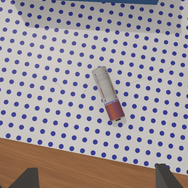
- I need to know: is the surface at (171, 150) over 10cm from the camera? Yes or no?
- Yes.
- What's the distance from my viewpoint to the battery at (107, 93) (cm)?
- 21.9cm.
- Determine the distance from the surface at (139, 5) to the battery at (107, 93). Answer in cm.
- 10.1cm.
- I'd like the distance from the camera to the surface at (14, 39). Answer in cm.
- 24.4cm.
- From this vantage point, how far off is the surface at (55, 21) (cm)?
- 24.6cm.
